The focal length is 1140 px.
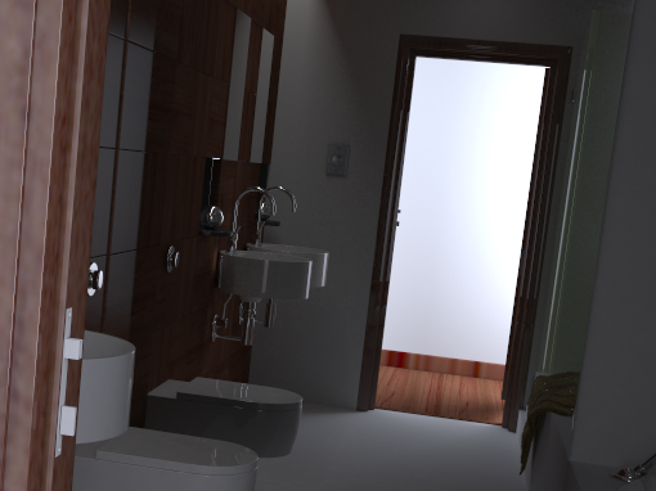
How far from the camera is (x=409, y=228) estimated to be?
3595mm

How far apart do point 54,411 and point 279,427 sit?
8.91ft

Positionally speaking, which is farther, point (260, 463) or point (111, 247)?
point (260, 463)

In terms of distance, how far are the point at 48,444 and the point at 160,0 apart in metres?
2.83

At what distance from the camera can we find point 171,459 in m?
3.10

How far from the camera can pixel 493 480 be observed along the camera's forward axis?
3.61m

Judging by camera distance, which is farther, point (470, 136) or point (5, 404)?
point (470, 136)

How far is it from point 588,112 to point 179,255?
1330 millimetres

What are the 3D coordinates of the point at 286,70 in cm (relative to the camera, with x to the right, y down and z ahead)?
(-13, -55, 361)

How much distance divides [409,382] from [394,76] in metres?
0.95

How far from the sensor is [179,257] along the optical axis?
3.69 metres

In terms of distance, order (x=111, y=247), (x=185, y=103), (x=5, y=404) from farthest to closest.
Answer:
(x=185, y=103), (x=111, y=247), (x=5, y=404)

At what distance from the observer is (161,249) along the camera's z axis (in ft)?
12.1

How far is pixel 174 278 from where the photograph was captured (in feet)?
12.1

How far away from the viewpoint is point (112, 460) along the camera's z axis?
10.2 feet

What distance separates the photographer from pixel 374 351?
3626mm

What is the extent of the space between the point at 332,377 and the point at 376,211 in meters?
0.54

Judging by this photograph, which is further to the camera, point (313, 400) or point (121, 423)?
point (313, 400)

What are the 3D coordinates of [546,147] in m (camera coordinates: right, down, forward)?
(0.65, -0.29, 3.54)

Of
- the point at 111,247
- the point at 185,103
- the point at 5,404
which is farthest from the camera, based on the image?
the point at 185,103

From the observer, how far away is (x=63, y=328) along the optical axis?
0.99 m

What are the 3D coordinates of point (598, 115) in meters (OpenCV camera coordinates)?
(0.80, -0.38, 3.51)

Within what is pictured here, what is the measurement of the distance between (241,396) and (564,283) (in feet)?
3.52
